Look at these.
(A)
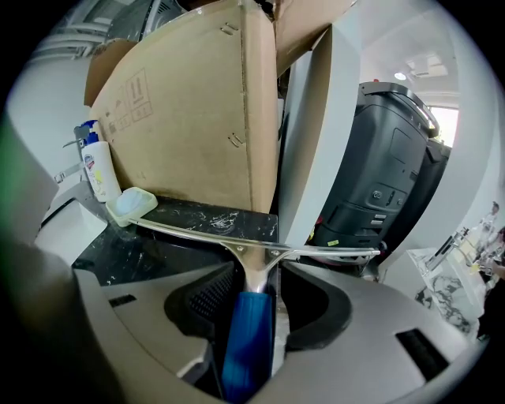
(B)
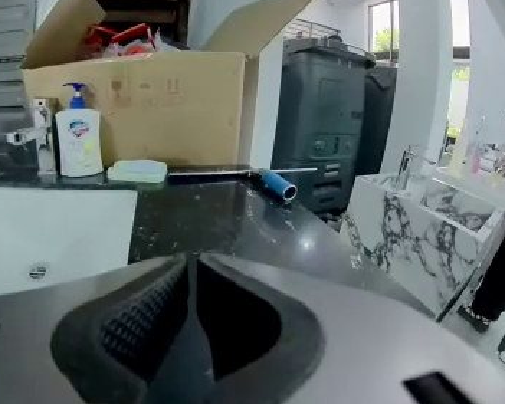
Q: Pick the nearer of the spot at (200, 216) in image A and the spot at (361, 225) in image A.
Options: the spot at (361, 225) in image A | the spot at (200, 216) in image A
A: the spot at (200, 216) in image A
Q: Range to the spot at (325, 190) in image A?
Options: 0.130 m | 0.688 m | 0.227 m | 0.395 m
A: 0.395 m
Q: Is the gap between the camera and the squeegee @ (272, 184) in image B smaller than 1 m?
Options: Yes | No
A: Yes
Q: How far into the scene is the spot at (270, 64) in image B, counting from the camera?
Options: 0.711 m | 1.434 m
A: 0.711 m
